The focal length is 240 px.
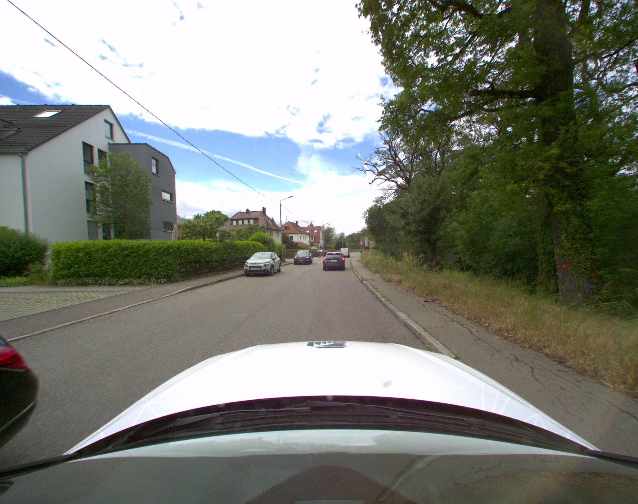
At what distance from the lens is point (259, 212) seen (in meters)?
55.8

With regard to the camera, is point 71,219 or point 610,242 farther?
point 71,219

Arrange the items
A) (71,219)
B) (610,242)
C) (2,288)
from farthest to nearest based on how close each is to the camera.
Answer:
(71,219), (2,288), (610,242)

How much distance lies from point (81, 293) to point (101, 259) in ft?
7.09

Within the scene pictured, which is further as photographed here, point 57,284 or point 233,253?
point 233,253

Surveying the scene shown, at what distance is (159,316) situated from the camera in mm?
5782

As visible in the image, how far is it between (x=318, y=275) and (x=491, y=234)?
401 inches

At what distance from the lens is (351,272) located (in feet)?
56.9

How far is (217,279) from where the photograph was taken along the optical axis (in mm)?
12104

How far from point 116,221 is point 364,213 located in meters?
31.3

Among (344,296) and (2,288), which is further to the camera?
(2,288)

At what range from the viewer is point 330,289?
9.67m

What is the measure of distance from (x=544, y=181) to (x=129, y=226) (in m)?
22.5

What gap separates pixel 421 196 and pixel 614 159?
984 cm

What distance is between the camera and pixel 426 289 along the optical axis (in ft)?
24.7

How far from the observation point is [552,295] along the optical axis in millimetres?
4943

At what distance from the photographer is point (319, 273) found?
16.5 m

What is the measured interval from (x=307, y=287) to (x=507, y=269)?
12.2m

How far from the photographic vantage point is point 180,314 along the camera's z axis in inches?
230

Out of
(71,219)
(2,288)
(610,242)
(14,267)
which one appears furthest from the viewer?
(71,219)

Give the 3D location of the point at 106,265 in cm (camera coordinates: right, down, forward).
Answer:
(-907, 61, 996)

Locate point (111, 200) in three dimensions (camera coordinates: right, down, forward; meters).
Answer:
(-15.12, -3.53, 17.04)

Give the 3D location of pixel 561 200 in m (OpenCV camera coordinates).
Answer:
(6.85, -1.42, 6.88)
